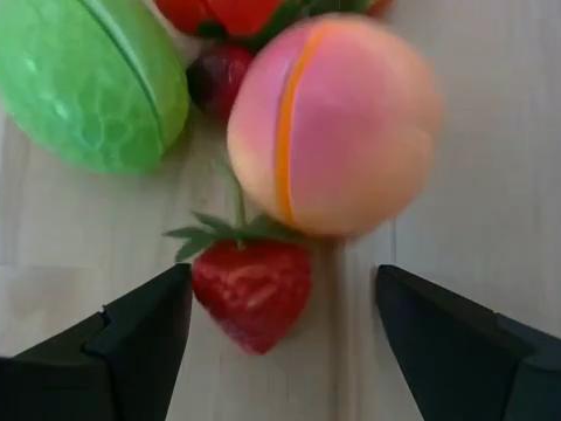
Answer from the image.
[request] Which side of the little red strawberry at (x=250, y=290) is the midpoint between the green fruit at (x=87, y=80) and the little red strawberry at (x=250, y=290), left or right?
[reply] Left.
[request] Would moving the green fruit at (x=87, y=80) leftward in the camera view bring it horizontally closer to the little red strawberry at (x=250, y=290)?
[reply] No.
